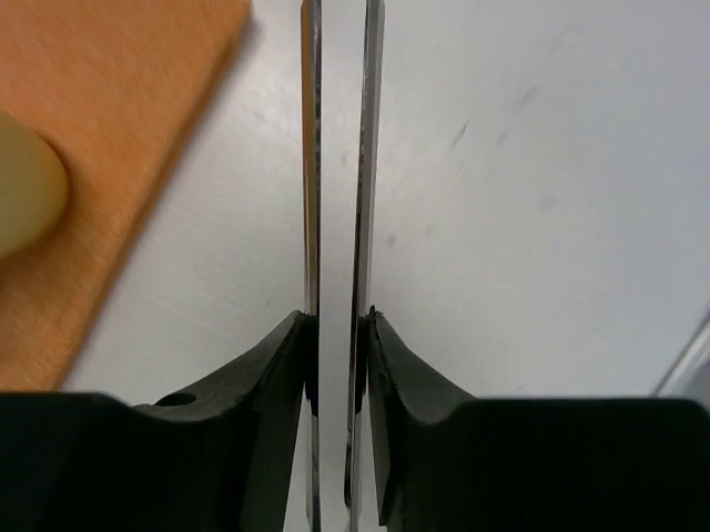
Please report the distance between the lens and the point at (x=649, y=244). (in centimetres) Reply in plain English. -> The depth of the point at (x=649, y=244) is 25 cm.
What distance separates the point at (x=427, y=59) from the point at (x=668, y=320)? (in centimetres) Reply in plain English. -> The Euclidean distance from the point at (x=427, y=59) to the point at (x=668, y=320) measures 21 cm.
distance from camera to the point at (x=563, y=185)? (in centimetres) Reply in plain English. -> The point at (x=563, y=185) lies at roughly 25 cm from the camera.
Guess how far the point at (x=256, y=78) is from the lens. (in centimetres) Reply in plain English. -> In this image, the depth of the point at (x=256, y=78) is roughly 23 cm.
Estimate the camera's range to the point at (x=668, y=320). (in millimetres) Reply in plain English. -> The distance from the camera to the point at (x=668, y=320) is 264 mm.
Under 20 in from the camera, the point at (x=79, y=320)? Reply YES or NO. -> YES
